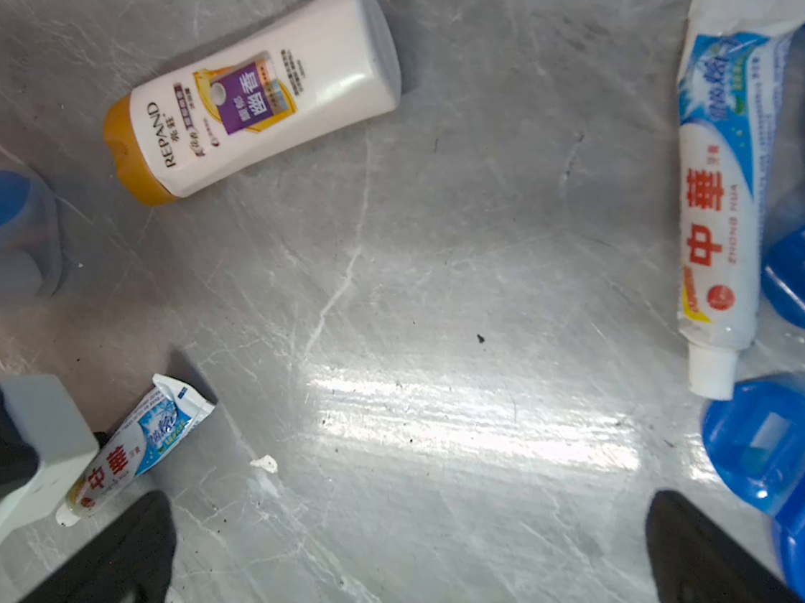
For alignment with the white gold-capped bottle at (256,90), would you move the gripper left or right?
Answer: Left.
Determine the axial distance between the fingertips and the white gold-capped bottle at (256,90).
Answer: 100 millimeters.
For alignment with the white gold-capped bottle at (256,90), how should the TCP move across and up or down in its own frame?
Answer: Left by 52 millimeters and up by 58 millimeters.
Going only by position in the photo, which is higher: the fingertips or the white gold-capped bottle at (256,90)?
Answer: The white gold-capped bottle at (256,90).
